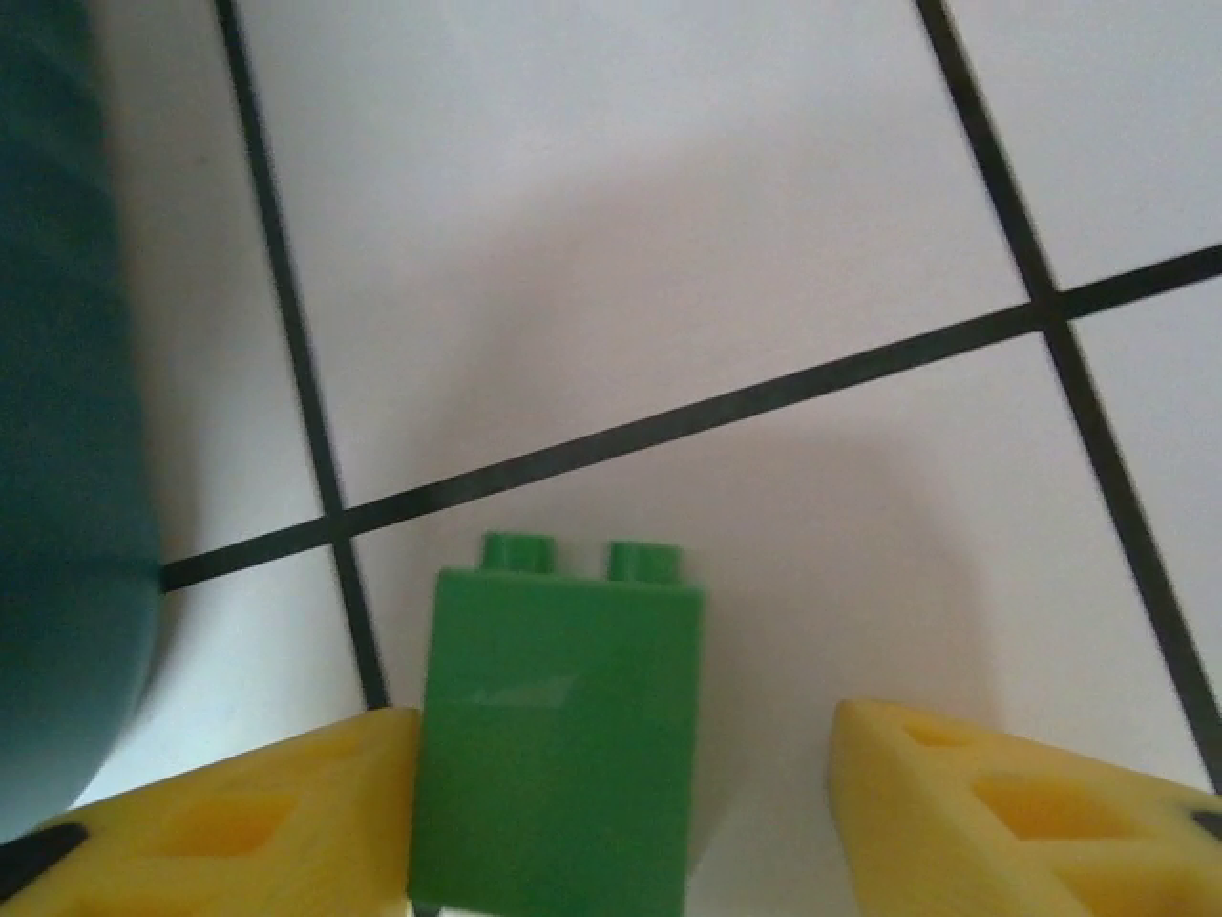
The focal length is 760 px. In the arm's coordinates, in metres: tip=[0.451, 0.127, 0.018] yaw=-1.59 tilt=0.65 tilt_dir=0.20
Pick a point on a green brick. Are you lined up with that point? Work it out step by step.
Green brick: at (554, 736)
Going straight down, the gripper lands at: (627, 745)
Gap right in the picture ≈ -0.006 m
Gap up in the picture ≈ 0.003 m
Picture right, in the arm's axes = (cos(yaw), sin(yaw)) = (cos(-1.59), sin(-1.59)) = (-0.019, -1.000)
Picture up, in the arm's axes = (-sin(yaw), cos(yaw)) = (1.000, -0.019)
Move = gap right · picture right + gap up · picture up = -0.006 · (-0.019, -1.000) + 0.003 · (1.000, -0.019) = (0.003, 0.006) m
New position = tip + move = (0.451, 0.127) + (0.003, 0.006) = (0.454, 0.133) m
Length of the move = √(0.003² + 0.006²) = 0.007 m
Lined up (within 0.02 m)? 0.007 < 0.02, so yes
